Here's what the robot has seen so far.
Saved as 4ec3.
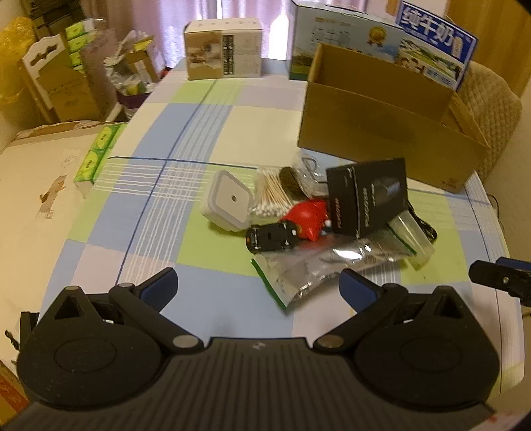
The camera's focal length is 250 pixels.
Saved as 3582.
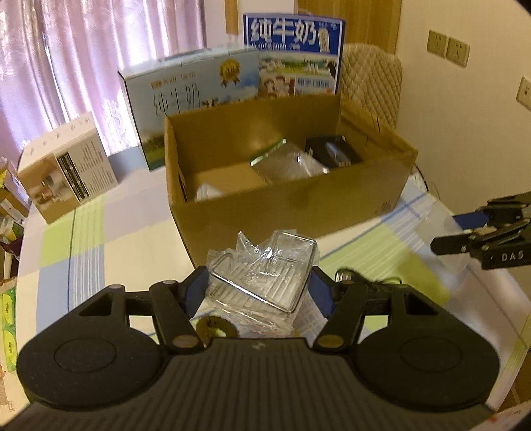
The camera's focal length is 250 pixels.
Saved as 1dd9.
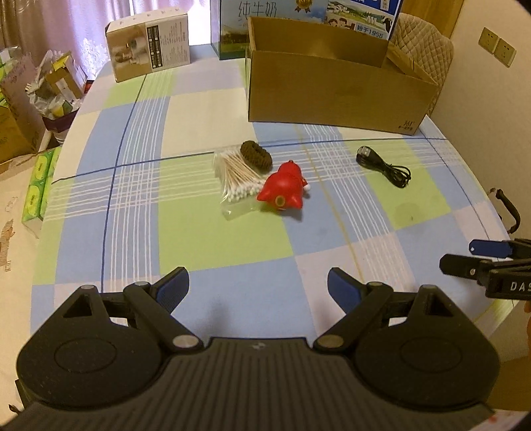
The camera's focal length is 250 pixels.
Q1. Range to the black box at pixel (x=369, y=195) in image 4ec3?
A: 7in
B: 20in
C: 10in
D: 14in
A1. C

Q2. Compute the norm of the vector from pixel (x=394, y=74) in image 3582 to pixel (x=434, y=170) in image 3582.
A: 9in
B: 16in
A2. B

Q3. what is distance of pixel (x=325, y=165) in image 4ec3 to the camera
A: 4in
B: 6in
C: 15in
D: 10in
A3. C

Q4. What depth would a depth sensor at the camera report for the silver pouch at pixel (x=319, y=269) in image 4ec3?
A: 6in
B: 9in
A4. B

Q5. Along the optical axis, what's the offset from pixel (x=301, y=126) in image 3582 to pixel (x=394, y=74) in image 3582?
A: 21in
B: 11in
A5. B

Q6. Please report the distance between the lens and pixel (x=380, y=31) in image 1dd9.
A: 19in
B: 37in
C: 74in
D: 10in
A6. A

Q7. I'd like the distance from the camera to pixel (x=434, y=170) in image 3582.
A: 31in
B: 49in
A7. A

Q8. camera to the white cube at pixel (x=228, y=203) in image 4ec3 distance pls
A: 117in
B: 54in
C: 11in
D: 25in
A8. C

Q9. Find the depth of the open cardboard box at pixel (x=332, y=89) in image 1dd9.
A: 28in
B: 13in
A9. B

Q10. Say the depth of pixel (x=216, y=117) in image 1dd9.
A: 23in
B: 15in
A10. B

